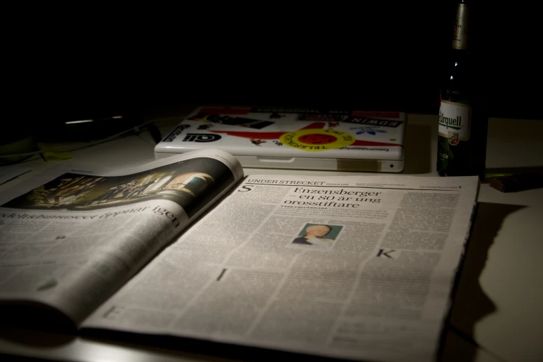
**Where along the depth axis is the newspaper page at [311, 267], counting from the camera?
A. 73 cm
B. 35 cm
C. 320 cm
D. 153 cm**
A

**Along whichever side is longest, how long is the white laptop?
A. 16 cm
B. 5 cm
C. 30 cm
D. 9 cm**
C

**Guess the length of the yellow circular sticker.
A. 2 cm
B. 3 cm
C. 6 cm
D. 10 cm**
D

